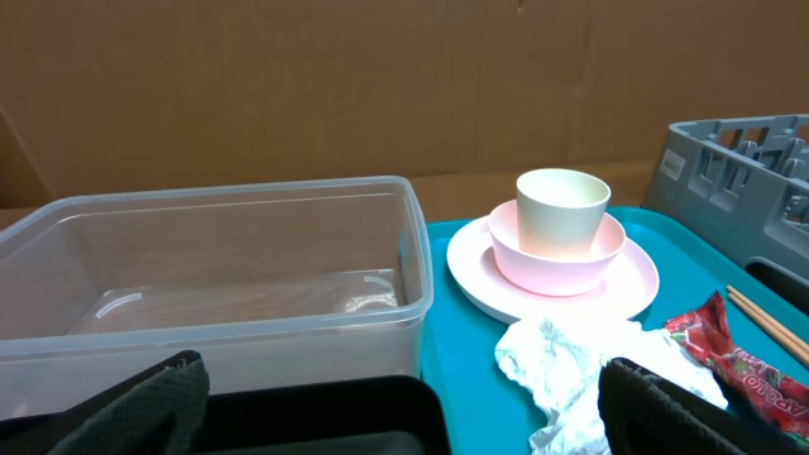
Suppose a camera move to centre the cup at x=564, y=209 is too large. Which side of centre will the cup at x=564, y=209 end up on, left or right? Left
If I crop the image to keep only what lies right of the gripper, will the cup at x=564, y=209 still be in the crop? Yes
